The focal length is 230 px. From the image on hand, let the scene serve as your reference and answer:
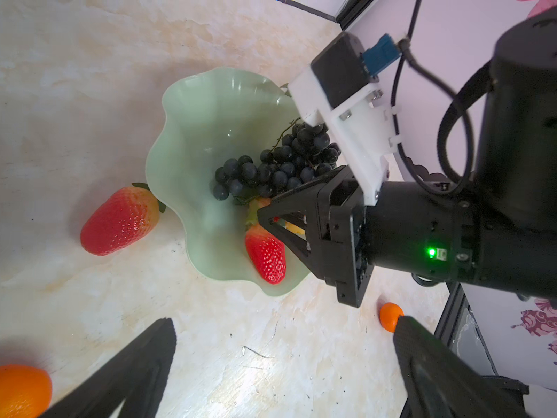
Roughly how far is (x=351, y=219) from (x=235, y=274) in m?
0.113

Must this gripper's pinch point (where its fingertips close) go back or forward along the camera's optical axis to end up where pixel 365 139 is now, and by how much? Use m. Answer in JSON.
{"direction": "forward", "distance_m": 0.040}

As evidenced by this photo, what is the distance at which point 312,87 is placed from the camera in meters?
0.134

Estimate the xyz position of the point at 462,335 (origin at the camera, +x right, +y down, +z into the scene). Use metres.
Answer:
(0.429, 0.274, 0.550)

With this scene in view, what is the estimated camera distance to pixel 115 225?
0.188 metres

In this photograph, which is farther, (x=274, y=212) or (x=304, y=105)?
(x=274, y=212)

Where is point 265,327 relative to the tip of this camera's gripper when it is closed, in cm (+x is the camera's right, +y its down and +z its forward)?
(-1.6, 7.8, 17.6)

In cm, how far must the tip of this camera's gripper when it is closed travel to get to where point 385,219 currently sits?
9.1

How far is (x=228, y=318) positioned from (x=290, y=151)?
18.5 cm

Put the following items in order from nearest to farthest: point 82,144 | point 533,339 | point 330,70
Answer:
point 330,70 → point 82,144 → point 533,339

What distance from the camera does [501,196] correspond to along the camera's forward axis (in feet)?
0.331

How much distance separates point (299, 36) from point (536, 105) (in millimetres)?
486

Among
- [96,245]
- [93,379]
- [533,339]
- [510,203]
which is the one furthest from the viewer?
[533,339]

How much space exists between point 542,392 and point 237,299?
805 millimetres

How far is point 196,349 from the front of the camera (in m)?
0.226

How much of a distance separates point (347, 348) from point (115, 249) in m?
0.314

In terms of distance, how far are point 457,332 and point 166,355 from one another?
0.670 meters

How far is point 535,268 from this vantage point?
11.0cm

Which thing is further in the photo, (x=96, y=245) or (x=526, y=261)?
(x=96, y=245)

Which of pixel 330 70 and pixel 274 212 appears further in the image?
pixel 274 212

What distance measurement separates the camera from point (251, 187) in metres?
0.264

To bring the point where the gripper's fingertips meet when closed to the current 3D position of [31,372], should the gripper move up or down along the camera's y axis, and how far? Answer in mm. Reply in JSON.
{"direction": "down", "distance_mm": 47}

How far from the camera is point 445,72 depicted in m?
0.519

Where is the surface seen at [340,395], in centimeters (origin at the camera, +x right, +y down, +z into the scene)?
(8.2, 22.6, 31.3)

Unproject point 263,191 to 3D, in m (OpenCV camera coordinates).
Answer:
(-0.016, -0.020, 0.268)

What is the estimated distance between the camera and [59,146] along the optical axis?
0.198 m

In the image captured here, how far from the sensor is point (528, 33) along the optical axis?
0.084 metres
